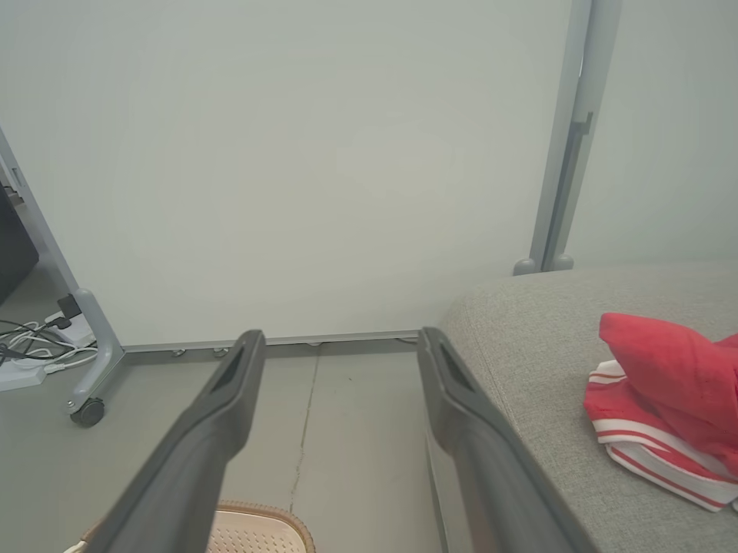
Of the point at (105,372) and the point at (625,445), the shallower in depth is the point at (625,445).
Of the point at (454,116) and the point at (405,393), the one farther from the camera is the point at (405,393).
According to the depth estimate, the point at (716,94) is 26.4 inches from the camera.
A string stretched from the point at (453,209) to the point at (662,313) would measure 16.3 inches.
